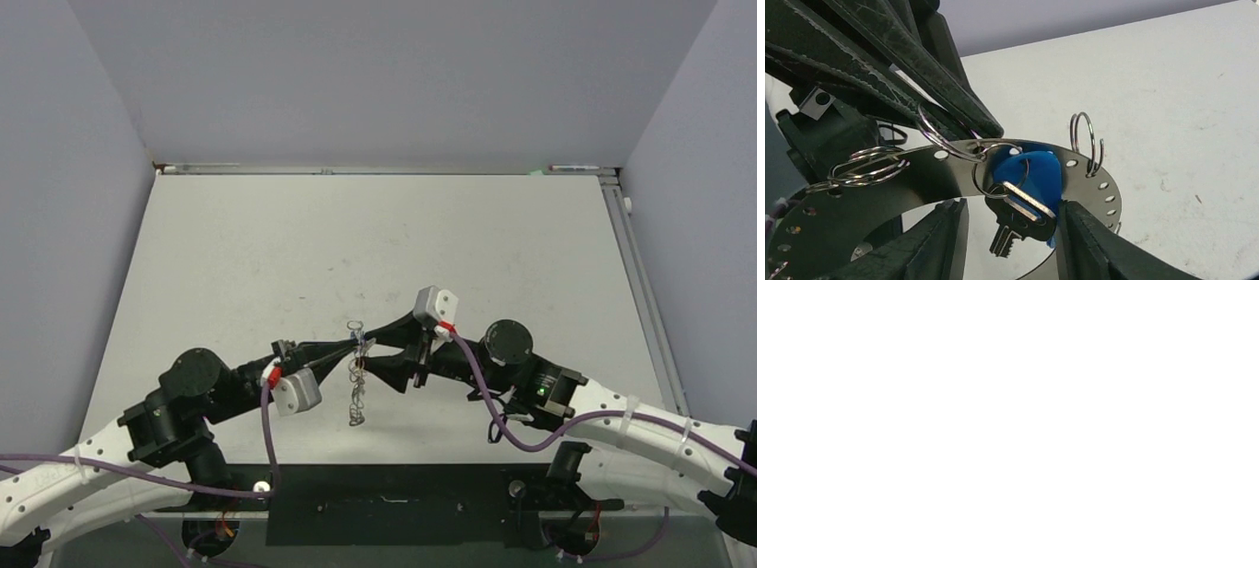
How far is the blue-tagged key located at (x=1025, y=180) from where the picture was taken?
A) 8.0 inches
B) 5.0 inches
B
Would pixel (x=1255, y=39) be more than 12 inches from the camera in this shot?
A) Yes
B) No
A
From where this photo was taken, how far away is pixel (x=1248, y=126)?
A) 77.7 inches
B) 147.6 inches
C) 21.5 inches
D) 40.9 inches
C
